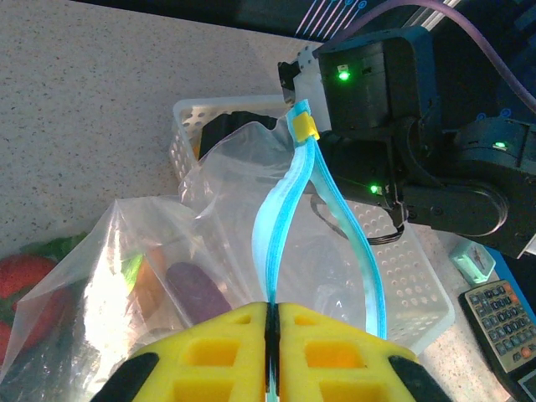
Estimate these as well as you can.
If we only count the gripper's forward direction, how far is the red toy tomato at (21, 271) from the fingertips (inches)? 5.3 in.
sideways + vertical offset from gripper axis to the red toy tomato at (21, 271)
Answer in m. Left: 0.204 m / down: 0.097 m.
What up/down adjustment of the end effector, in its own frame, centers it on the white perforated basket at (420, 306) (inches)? Down: 9.5 in.
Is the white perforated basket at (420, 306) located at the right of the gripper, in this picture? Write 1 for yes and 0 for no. 1
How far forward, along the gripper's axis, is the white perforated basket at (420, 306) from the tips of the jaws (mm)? 251 mm.
